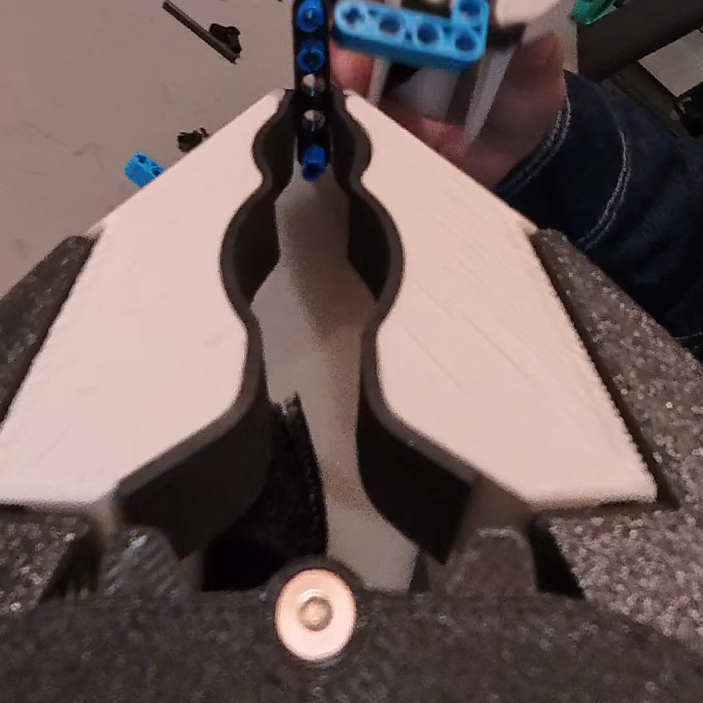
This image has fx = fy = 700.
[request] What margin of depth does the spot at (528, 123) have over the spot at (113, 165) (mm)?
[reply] 38
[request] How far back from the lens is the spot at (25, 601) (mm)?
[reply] 62
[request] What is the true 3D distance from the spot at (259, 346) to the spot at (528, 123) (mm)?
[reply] 235
